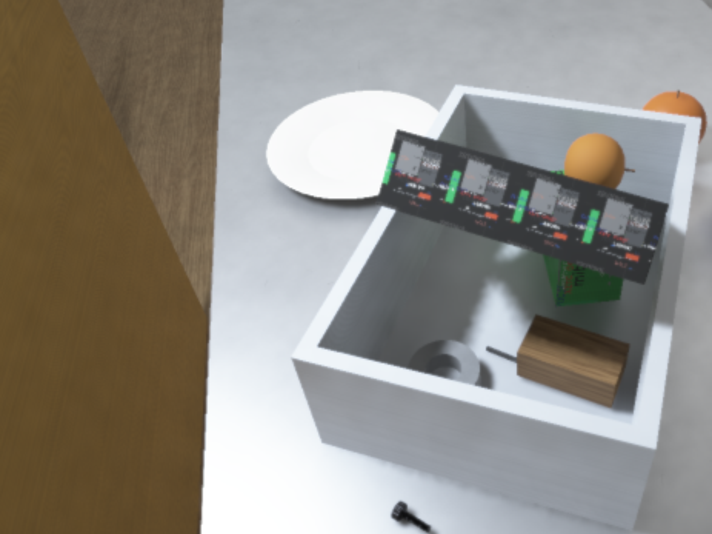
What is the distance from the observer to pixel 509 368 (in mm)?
621

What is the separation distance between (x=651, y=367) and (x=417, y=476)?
0.212 meters

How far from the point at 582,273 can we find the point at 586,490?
0.692 ft

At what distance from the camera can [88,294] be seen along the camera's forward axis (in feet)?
4.118

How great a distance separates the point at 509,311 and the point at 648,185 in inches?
8.52

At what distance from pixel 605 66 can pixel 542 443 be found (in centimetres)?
67.2

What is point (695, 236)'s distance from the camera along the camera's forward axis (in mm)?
698

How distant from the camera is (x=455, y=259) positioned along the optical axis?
72.6cm

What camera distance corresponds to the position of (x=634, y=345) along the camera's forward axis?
61.4cm

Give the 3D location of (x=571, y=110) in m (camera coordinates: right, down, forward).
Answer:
(0.222, -0.162, 0.690)

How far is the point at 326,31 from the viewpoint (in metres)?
1.127

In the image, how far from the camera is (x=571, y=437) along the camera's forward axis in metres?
0.450

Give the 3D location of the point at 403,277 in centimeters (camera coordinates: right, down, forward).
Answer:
(4.7, 1.0, 67.3)

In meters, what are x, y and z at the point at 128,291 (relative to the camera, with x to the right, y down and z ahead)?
(-0.434, 0.046, 1.446)

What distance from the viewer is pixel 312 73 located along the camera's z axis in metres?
1.040

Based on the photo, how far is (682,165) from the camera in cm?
60.2
